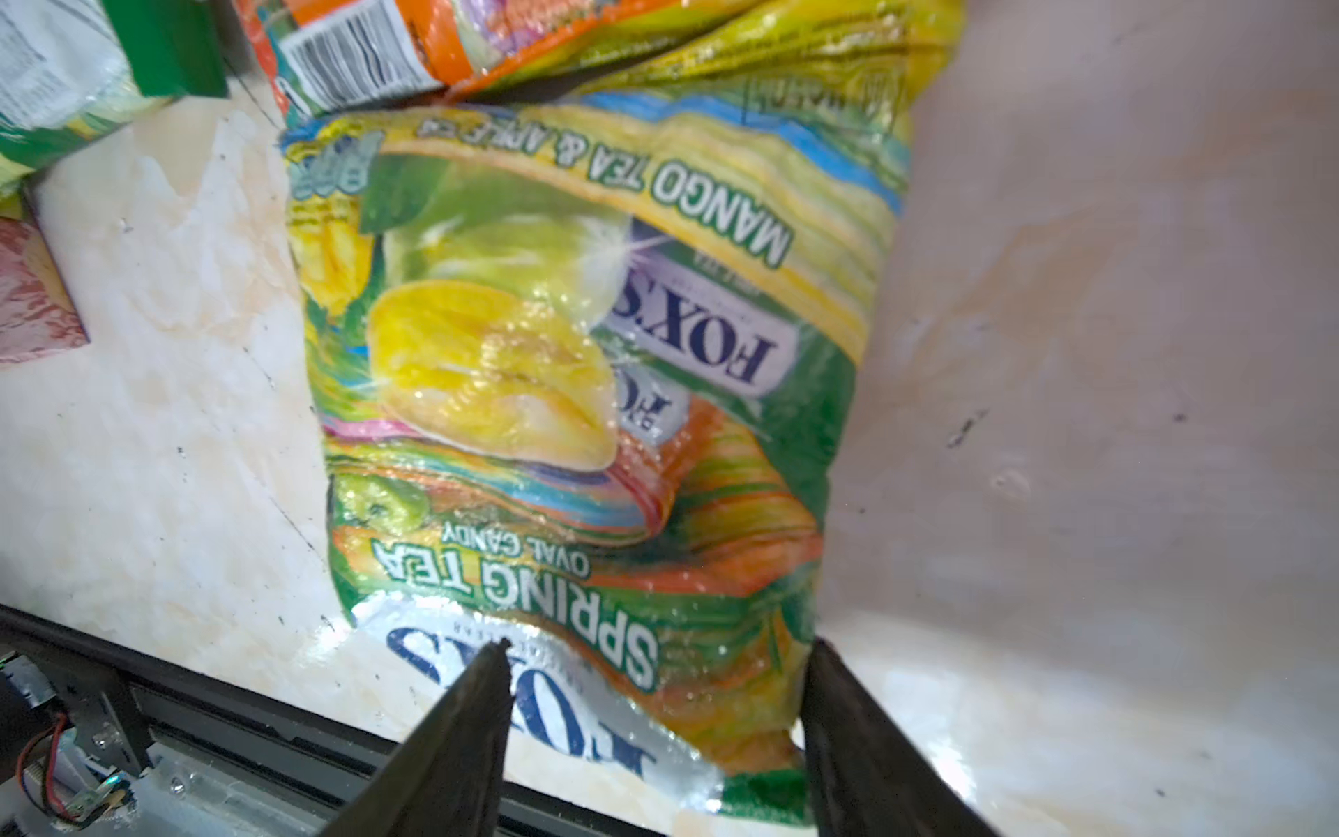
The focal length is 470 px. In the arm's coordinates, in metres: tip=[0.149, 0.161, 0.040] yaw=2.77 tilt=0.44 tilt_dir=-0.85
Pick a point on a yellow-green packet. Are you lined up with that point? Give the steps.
Yellow-green packet: at (579, 363)
Where the gripper would land: (645, 664)
Offset right in the image ≈ -0.007 m
Offset up in the image ≈ 0.059 m
Image right, in the arm's axes = (cos(yaw), sin(yaw)) = (cos(2.77), sin(2.77)) = (-0.932, 0.363)
Image up, in the arm's axes = (-sin(yaw), cos(yaw)) = (-0.363, -0.932)
Move = offset right × image right + offset up × image up = -0.007 × (-0.932, 0.363) + 0.059 × (-0.363, -0.932) = (-0.015, -0.058) m
New position = tip + move = (0.149, 0.161) + (-0.015, -0.058) = (0.134, 0.103) m
Distance to move = √((-0.015)² + (-0.058)²) = 0.060 m
Lined up (within 0.02 m)? 0.060 ≥ 0.02, so no
